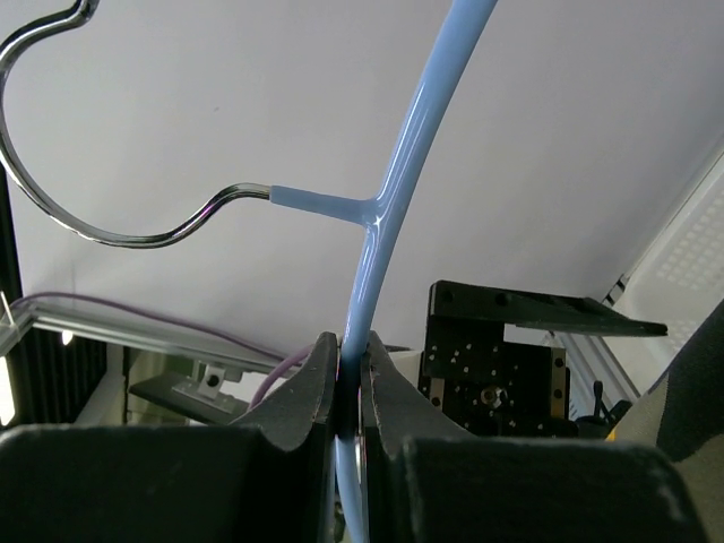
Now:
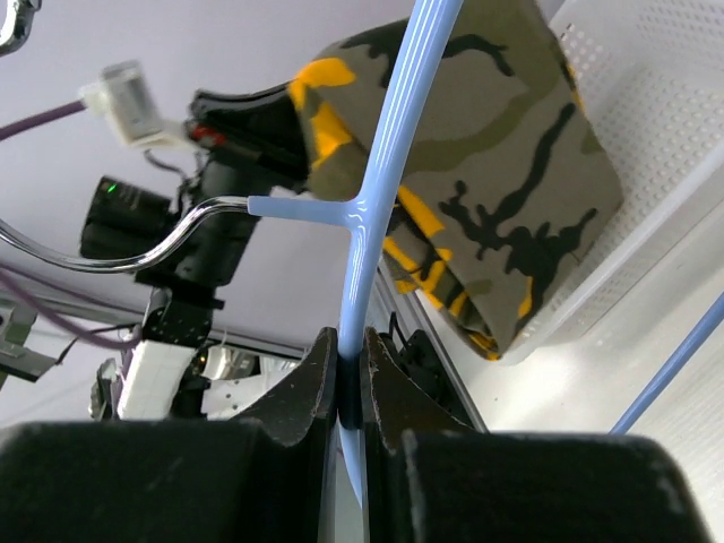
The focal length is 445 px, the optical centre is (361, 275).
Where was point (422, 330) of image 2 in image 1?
[627, 401]
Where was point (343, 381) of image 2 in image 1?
on the gripper
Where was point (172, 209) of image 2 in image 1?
moved
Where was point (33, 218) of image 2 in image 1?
[239, 295]
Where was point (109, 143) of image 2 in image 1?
[299, 226]
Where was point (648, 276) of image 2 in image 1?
out of view
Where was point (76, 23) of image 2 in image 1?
[273, 129]
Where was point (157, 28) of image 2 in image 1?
[340, 120]
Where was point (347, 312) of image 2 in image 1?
moved
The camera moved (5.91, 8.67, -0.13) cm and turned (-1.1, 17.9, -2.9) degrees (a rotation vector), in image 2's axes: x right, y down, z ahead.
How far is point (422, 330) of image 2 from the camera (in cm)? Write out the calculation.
Match in image 1: (627, 401)
Lens distortion: small
With the camera's turn undone = (627, 401) rotated by (1.1, -17.9, 2.9) degrees = (457, 386)
Parallax in y = 386 - 330 = 56 px
Pixels from centre = 386 - 275 = 111 px
Depth = (focal length × move down - pixels from centre × move ahead) / parallax = (445 × 8.67 - 111 × (-0.13)) / 56 = (3858.15 - (-14.43)) / 56 = 3872.58 / 56 = 69.2 cm
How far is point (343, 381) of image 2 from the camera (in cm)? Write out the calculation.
Match in image 1: it moves with the camera, so can't triangulate
Estimated depth ≈ 9.7 cm
